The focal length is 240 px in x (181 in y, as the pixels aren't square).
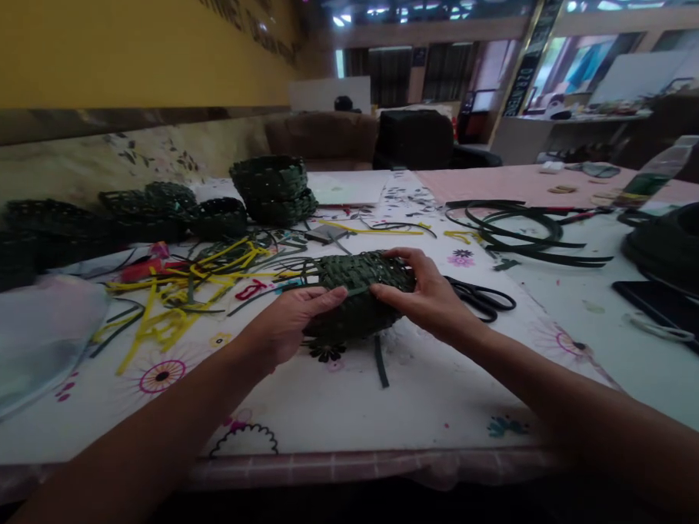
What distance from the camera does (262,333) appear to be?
0.22 meters

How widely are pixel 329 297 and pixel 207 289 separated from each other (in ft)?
1.06

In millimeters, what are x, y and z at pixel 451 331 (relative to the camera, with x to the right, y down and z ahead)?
(94, 84, 220)

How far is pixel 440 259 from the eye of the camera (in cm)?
49.7

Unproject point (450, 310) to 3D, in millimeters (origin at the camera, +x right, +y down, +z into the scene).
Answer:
(95, 60, 224)

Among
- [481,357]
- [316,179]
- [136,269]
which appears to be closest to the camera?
[481,357]

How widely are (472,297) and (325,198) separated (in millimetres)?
605

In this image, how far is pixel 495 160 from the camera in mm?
1488

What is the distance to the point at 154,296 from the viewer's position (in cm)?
44.9

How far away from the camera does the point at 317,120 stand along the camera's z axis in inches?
56.61

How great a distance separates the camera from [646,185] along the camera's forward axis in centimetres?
61.0

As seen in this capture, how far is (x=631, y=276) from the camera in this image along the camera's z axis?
1.442 ft

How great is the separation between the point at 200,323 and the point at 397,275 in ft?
1.09

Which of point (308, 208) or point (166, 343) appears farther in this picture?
point (308, 208)

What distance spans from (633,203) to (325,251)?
85.9 cm

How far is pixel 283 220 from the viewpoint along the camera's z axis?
0.65 meters

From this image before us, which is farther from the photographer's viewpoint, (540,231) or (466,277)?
(540,231)

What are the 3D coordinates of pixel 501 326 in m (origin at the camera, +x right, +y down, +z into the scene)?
(0.219, 0.123, 0.345)

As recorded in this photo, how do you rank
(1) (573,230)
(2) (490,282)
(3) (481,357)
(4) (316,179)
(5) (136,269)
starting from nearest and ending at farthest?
(3) (481,357) < (2) (490,282) < (5) (136,269) < (1) (573,230) < (4) (316,179)

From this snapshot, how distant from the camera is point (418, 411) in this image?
257 mm

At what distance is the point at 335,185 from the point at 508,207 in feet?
1.94

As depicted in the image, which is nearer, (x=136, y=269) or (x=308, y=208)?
(x=136, y=269)

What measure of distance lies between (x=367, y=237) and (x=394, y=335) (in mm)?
330
